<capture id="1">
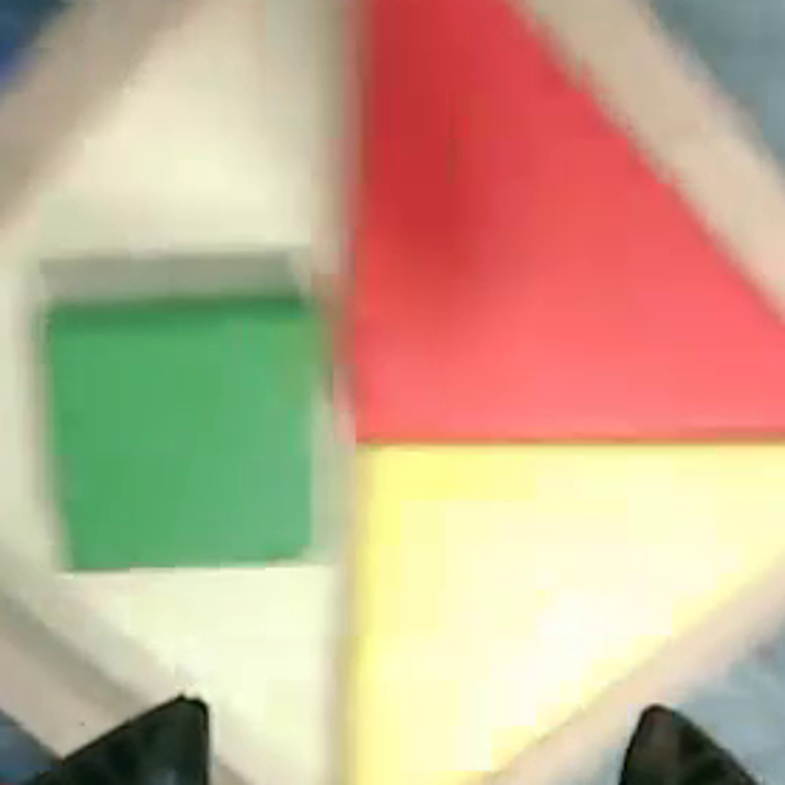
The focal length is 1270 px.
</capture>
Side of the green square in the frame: left.
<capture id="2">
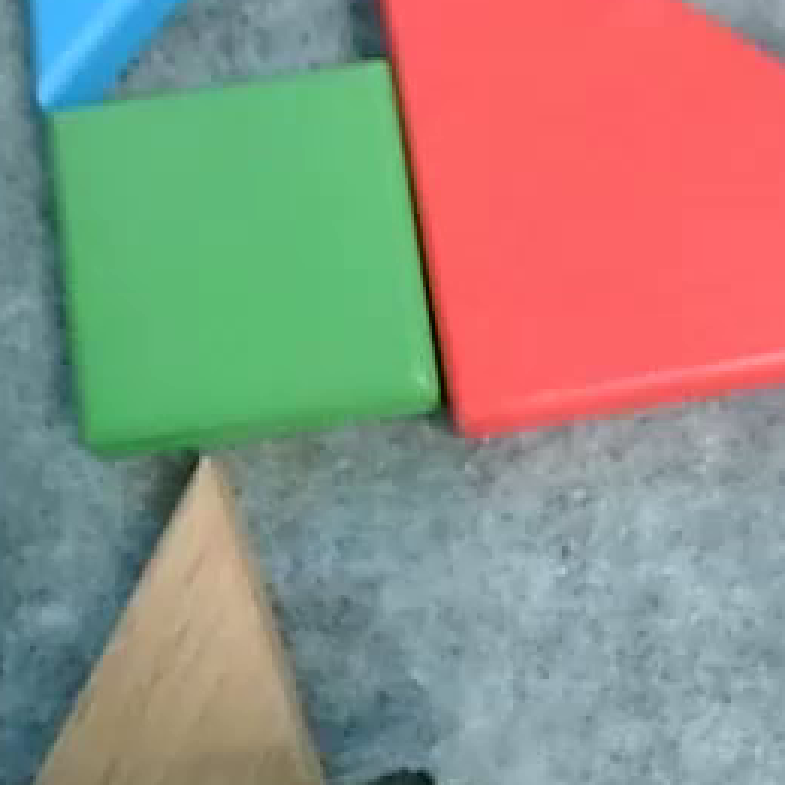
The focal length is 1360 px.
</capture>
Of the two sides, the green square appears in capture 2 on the left.
